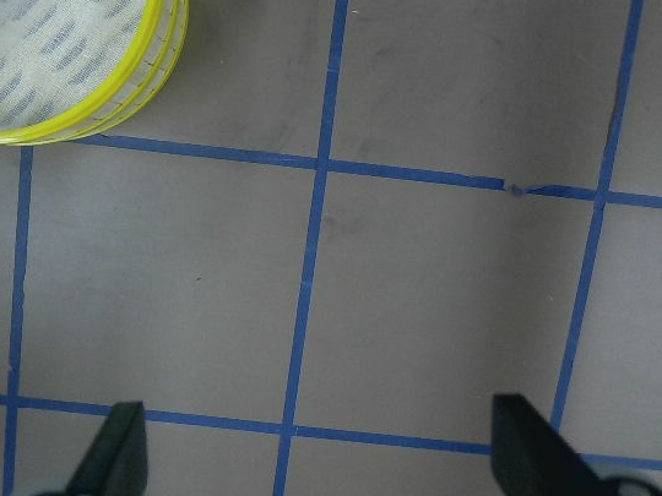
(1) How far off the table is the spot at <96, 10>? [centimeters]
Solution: 8.7 cm.
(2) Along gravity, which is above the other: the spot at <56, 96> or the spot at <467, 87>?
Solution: The spot at <56, 96>.
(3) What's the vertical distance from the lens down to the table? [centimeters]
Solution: 46.8 cm.
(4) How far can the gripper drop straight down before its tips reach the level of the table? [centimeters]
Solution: 31.9 cm.
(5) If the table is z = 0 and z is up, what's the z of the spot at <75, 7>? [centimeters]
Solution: 8.7 cm.
